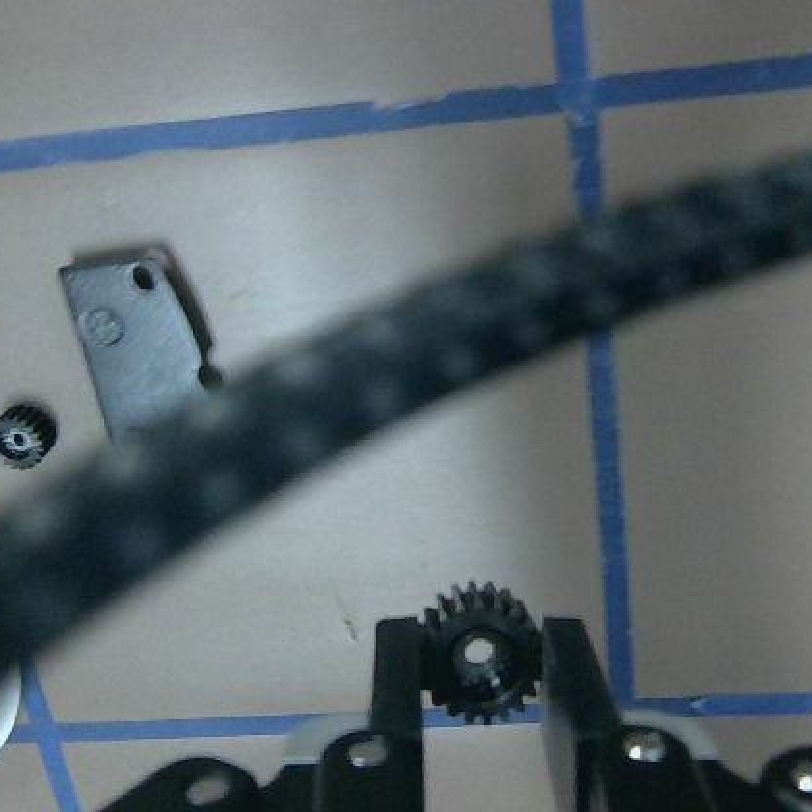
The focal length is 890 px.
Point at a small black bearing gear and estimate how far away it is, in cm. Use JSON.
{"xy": [485, 643], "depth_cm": 14.7}
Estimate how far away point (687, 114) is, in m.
0.276
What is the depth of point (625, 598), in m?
0.338
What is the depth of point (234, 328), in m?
0.311
